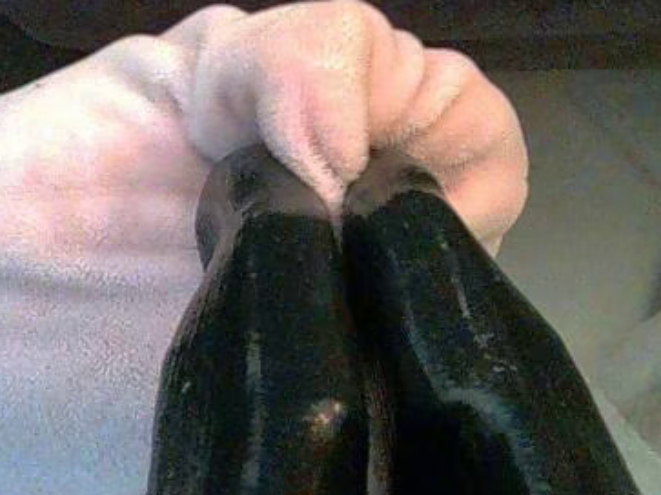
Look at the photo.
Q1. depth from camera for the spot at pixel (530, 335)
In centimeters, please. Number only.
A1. 6.6

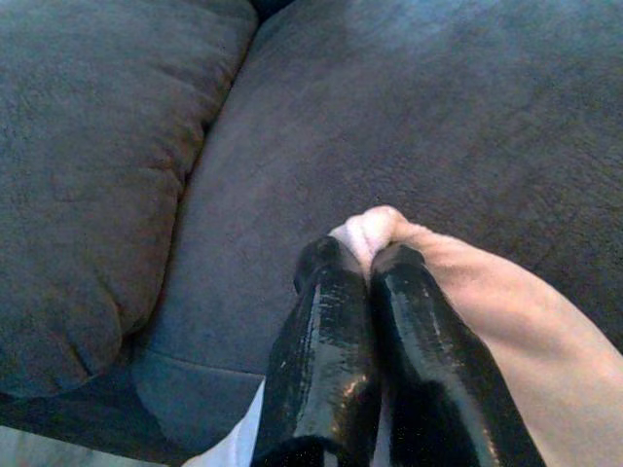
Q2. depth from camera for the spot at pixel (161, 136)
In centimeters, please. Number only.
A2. 28.4

